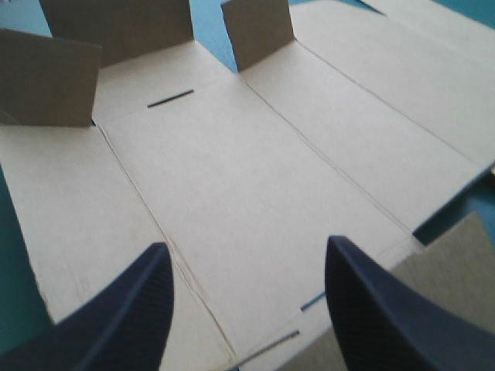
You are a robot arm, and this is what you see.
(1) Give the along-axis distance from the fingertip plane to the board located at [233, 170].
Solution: 25.1 cm
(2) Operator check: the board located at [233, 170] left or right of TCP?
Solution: left
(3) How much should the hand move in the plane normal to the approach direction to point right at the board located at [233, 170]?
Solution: 1.1 cm to the left, 6.5 cm down
